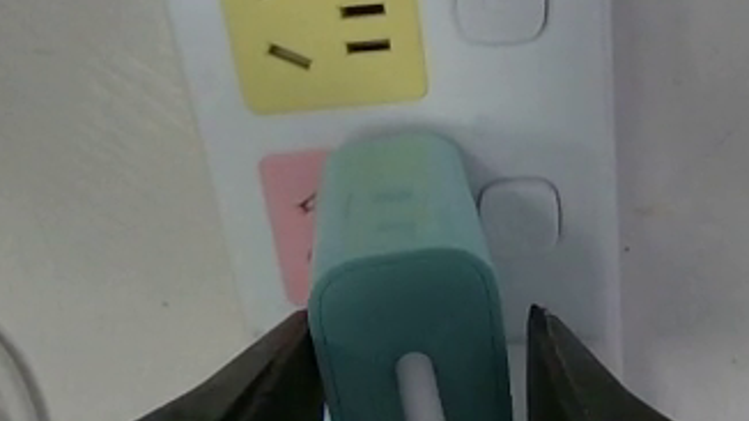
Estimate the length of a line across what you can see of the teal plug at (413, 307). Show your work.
Actual size: about 2.7 cm
Opposite edges: (310, 325), (496, 293)
Size in pixels = sqrt((496 - 310)^2 + (325 - 293)^2) = 189 px
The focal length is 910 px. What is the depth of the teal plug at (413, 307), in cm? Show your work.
Distance = focal length * actual size / size in pixels = 910 * 2.7 / 189 = 13.0 cm
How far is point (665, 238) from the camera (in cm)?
20.3
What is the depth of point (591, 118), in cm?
16.0
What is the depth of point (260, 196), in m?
0.17
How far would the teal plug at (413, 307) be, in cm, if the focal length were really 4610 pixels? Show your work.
Distance = focal length * actual size / size in pixels = 4610 * 2.7 / 189 = 65.9 cm
